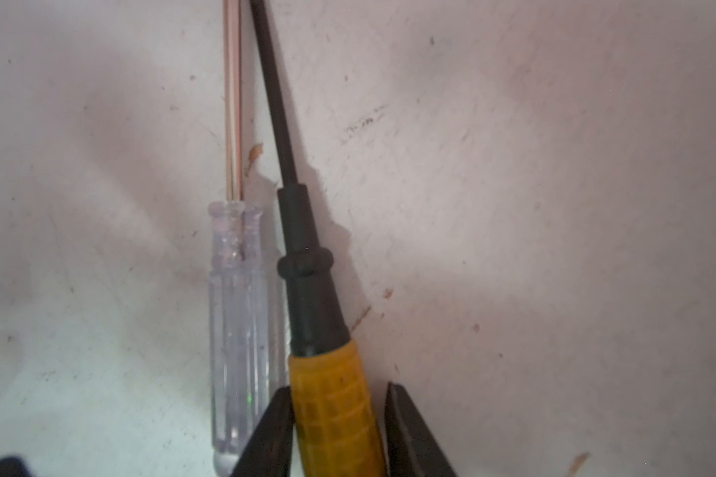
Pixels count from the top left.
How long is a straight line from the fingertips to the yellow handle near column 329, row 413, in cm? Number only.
1.6
